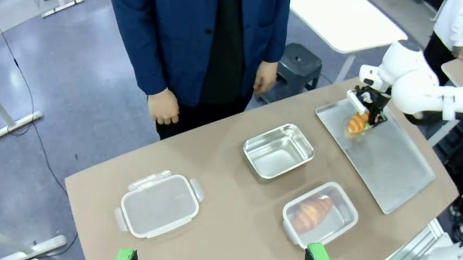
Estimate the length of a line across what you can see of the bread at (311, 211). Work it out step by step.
True size ≈ 7.4 cm
Endpoints: (308, 200), (317, 226)
Size in pixels = √((317 − 308)² + (226 − 200)²) = 28 px
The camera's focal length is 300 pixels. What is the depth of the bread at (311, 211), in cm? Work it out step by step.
Depth = focal length × true size ÷ size in pixels = 300 × 7.4 ÷ 28 = 79.3 cm
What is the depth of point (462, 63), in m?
1.45
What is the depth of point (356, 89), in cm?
79.0
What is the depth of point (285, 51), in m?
1.75
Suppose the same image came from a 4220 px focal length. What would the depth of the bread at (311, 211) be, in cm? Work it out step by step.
Depth = focal length × true size ÷ size in pixels = 4220 × 7.4 ÷ 28 = 1115.3 cm
